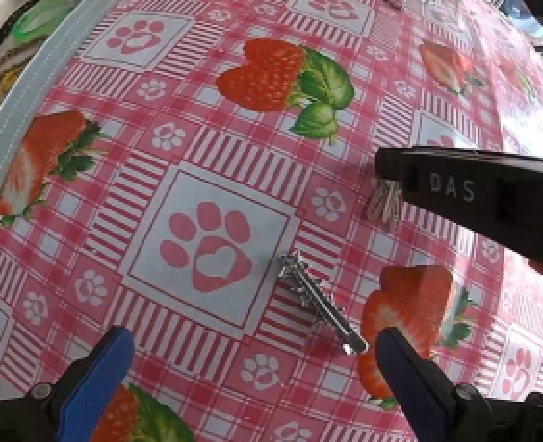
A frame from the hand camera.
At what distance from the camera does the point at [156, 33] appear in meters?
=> 0.183
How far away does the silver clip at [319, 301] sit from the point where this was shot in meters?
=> 0.138
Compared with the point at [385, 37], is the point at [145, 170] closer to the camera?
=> Yes.
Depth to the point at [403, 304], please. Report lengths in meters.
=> 0.149
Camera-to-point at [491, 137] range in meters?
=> 0.204
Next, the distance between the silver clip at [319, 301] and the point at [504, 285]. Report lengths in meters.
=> 0.154
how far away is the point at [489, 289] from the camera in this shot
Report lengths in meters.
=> 0.161
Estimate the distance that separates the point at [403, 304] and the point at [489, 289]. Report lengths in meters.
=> 0.080
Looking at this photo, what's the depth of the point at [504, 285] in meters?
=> 0.164
